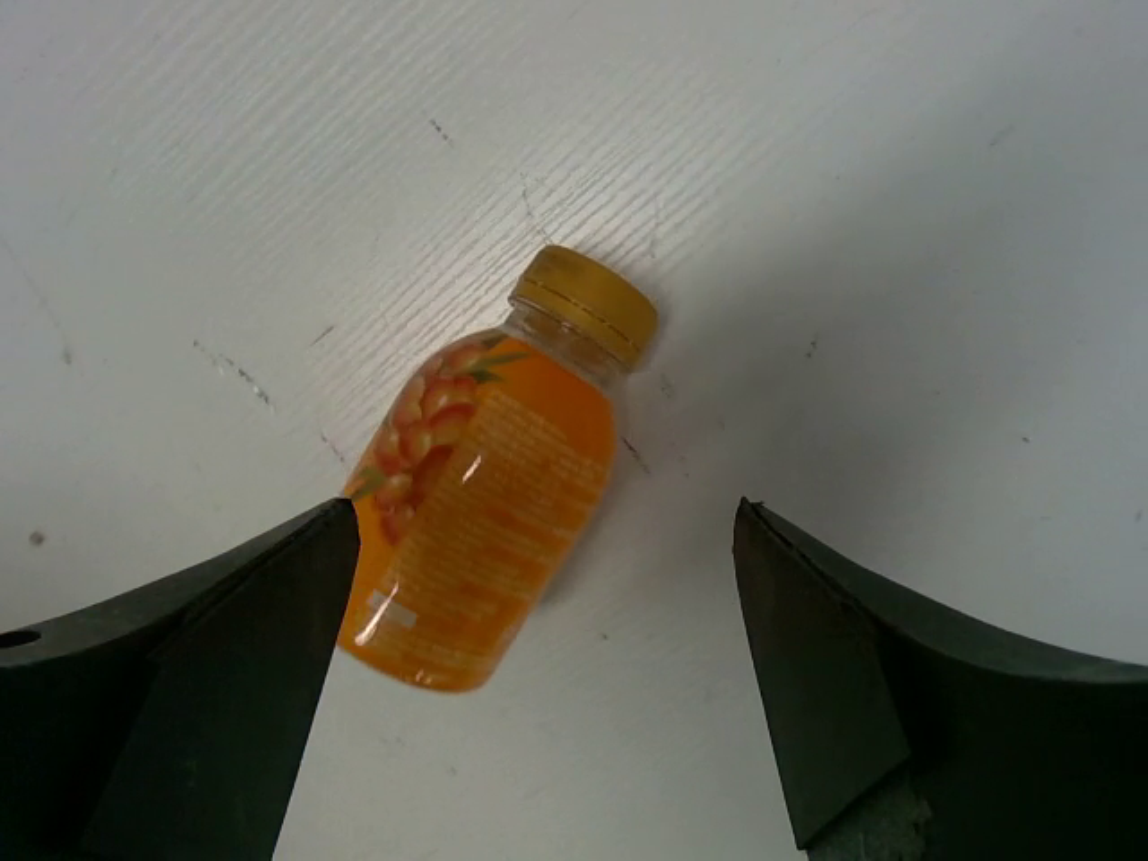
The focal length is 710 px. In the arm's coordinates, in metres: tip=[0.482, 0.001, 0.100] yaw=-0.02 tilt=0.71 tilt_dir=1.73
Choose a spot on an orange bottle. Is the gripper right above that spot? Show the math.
Orange bottle: at (481, 521)
Where the gripper would land: (567, 484)
Error right in the image ≈ -0.020 m
Error up in the image ≈ -0.007 m
Image right, in the arm's axes = (cos(yaw), sin(yaw)) = (cos(-0.02), sin(-0.02)) = (1.000, -0.020)
Image up, in the arm's axes = (-sin(yaw), cos(yaw)) = (0.020, 1.000)
Move = error right * image right + error up * image up = -0.020 * (1.000, -0.020) + (-0.007) * (0.020, 1.000) = (-0.020, -0.007) m
New position = tip + move = (0.482, 0.001) + (-0.020, -0.007) = (0.462, -0.006) m
Length of the move = sqrt((-0.020)^2 + (-0.007)^2) = 0.021 m
Lined up (within 0.02 m)? 0.021 >= 0.02, so no
